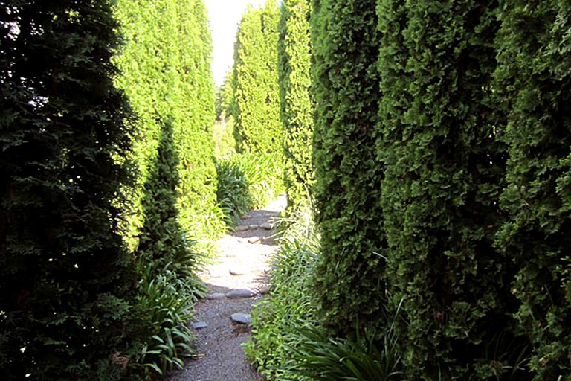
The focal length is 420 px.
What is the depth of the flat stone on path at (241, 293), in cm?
534.8
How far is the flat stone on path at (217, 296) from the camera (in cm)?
528.5
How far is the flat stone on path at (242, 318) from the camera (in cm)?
457.6
